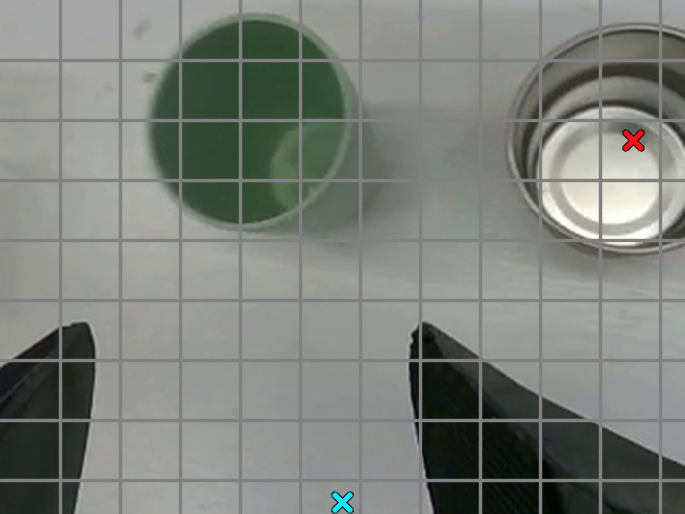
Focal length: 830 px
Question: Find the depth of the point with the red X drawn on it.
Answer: 36.1 cm

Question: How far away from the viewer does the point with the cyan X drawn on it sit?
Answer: 37.8 cm

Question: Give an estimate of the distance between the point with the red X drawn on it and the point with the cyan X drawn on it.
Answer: 20.1 cm

